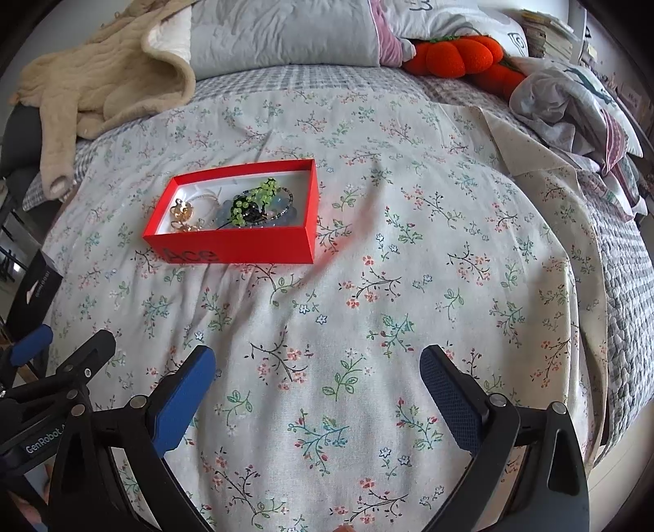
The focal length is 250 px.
**Where in the image do you see the green beads, and how far from the camera (in centimeters)?**
(261, 192), 23.4 cm

**Locate any box and estimate the distance from the camera (centimeters).**
(240, 243), 22.4 cm

**Find any bedspread. Give the pixel, then the depth in centimeters.**
(408, 262), 24.7 cm

